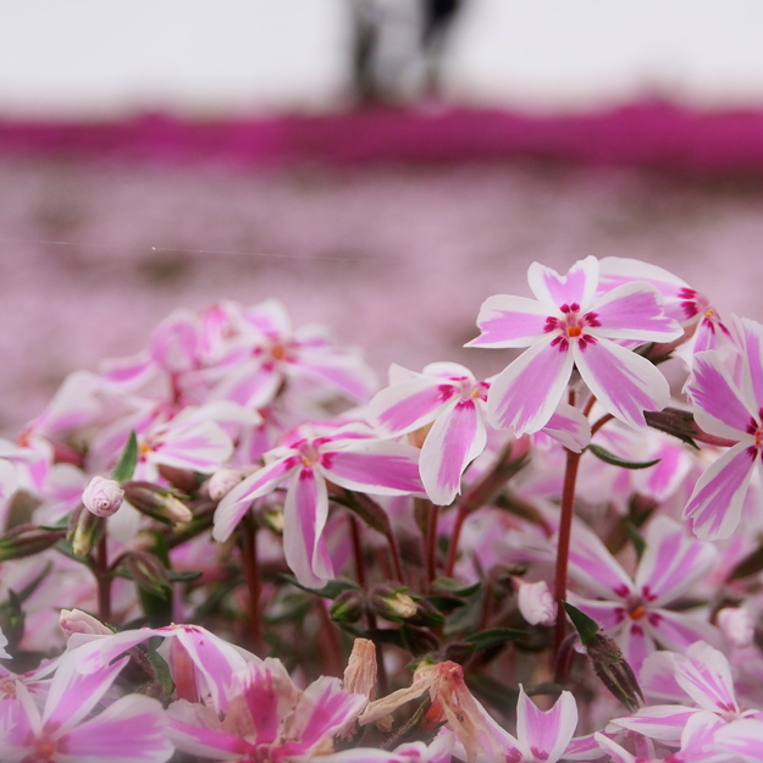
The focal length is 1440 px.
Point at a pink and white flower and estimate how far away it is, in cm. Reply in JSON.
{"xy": [719, 702], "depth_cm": 12.0}
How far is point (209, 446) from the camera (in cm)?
13.3
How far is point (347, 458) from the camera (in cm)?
12.3
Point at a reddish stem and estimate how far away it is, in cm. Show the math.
Location: (564, 551)
Opposite edges: (557, 668), (571, 453)
Size in the image = sqrt((571 - 557)^2 + (668 - 453)^2) = 215 px
Real size ≈ 1.9 cm
Distance from the camera = focal length * real size / size in the image = 1440 * 1.9 / 215 = 12.7 cm
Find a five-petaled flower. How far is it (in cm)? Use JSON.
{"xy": [751, 435], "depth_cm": 12.0}
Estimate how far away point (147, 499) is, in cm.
12.9
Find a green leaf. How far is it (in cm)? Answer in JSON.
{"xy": [322, 591], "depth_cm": 12.6}
